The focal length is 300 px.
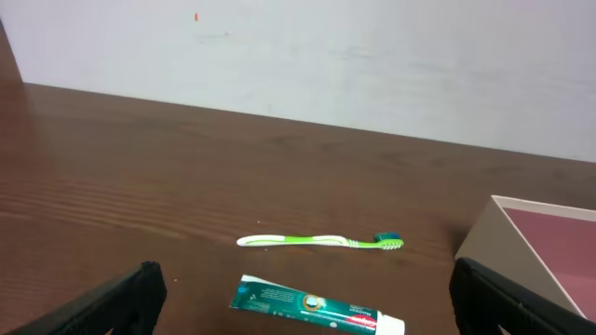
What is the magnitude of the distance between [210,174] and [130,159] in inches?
4.58

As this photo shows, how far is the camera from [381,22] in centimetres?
51.0

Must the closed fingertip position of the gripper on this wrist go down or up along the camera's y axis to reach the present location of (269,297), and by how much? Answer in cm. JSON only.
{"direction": "down", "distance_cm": 7.7}

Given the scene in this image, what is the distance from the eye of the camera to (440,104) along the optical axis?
22.96 inches

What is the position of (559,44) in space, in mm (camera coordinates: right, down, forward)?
(446, -215, 517)

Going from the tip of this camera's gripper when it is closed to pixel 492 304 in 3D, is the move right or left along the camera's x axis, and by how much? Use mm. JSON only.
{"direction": "right", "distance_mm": 49}

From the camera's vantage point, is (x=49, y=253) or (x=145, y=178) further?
(x=145, y=178)

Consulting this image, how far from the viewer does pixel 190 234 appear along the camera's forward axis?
0.322m

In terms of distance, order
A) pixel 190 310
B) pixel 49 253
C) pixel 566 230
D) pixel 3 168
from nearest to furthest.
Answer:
pixel 190 310 → pixel 49 253 → pixel 566 230 → pixel 3 168

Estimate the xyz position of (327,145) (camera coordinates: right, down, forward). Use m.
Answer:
(0.047, -0.041, 0.541)

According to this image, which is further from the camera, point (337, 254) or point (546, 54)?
point (546, 54)

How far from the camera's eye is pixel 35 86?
0.584m

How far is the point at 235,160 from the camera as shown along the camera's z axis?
0.458 metres

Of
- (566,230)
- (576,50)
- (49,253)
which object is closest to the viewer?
(49,253)

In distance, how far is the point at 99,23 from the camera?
528 mm

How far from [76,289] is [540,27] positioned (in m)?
0.728

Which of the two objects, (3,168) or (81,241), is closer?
(81,241)

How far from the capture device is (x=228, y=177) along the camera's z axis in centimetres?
41.9

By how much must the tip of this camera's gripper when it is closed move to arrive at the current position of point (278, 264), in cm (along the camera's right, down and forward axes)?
(-2.1, 6.3, 20.8)

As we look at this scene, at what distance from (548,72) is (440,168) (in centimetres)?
27.2

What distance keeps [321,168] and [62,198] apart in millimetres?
331

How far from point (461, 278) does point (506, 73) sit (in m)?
0.600

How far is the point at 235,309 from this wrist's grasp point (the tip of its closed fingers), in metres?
0.192

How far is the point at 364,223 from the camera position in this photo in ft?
1.230

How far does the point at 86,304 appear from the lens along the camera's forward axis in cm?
6.5

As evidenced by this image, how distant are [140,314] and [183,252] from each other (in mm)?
233

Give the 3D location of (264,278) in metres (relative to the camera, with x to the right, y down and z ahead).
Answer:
(-0.034, 0.105, 0.288)
